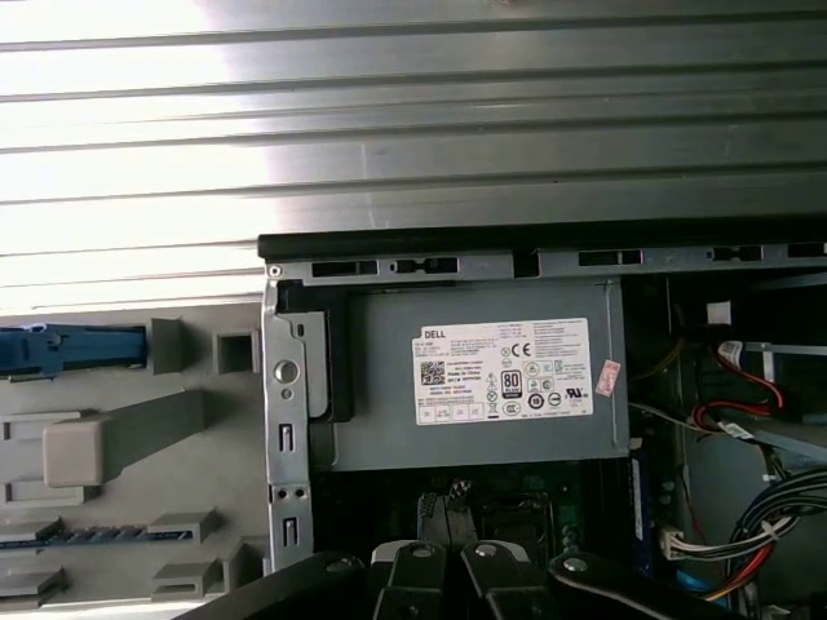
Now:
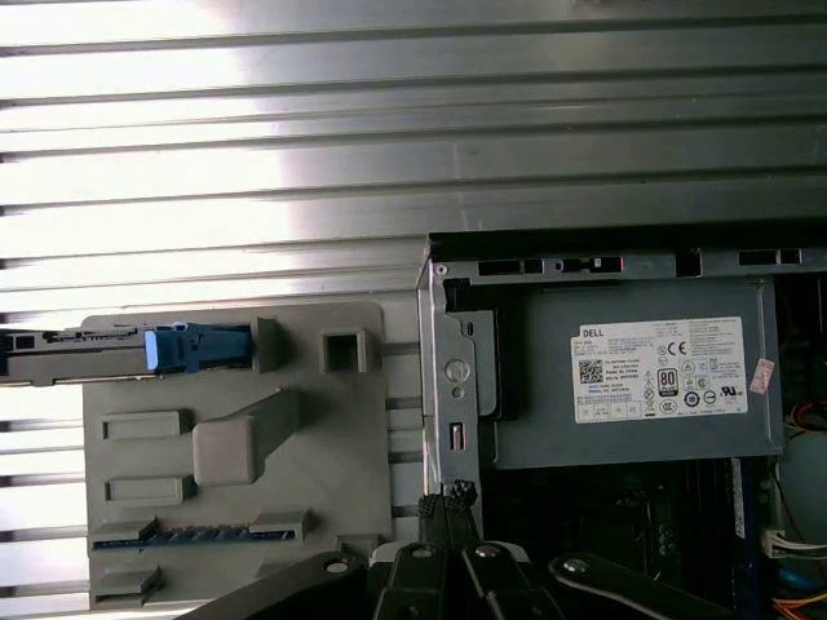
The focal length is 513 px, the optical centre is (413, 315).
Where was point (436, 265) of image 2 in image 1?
[269, 266]
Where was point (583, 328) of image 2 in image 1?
[425, 330]
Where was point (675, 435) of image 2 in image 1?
[518, 438]
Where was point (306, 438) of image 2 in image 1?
[210, 438]
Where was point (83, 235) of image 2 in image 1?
out of view
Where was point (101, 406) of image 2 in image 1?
[7, 406]
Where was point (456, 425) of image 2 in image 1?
[286, 427]
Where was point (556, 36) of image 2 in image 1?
[467, 36]
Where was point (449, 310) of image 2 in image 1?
[279, 312]
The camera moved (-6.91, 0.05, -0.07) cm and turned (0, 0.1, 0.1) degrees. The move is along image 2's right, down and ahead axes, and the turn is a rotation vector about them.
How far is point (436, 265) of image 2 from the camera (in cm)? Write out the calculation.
In image 1: (269, 266)
Lens distortion: small
With the camera's turn undone = (269, 266) rotated by (0, -0.1, -0.1) degrees = (268, 266)
Disparity in x = 268 - 436 = -168 px
Pixels from centre = 268 - 413 = -145 px
Depth = (focal length · move right - pixels from centre · move ahead) / disparity = (513 · (-6.91) - (-145) · (-0.07)) / (-168) = (-3544.83 - 10.15) / (-168) = -3554.98 / (-168) = 21.2 cm
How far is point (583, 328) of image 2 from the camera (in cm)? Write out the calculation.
In image 1: (425, 330)
Lens distortion: small
With the camera's turn undone = (425, 330) rotated by (0, -0.1, -0.1) degrees = (424, 330)
Disparity in x = 424 - 583 = -159 px
Pixels from centre = 424 - 413 = 11 px
Depth = (focal length · move right - pixels from centre · move ahead) / disparity = (513 · (-6.91) - 11 · (-0.07)) / (-159) = (-3544.83 - (-0.77)) / (-159) = -3544.06 / (-159) = 22.3 cm
